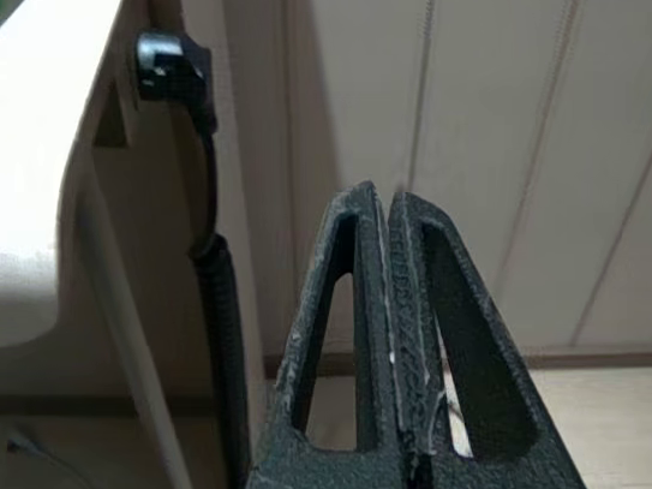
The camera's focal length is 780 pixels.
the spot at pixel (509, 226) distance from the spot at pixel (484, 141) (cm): 14.5
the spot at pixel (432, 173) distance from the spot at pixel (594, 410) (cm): 45.8
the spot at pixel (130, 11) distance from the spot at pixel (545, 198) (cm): 48.6
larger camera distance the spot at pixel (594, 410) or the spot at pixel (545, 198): spot at pixel (594, 410)
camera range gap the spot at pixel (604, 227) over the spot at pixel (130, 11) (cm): 41.1
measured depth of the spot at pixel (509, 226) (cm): 79.8
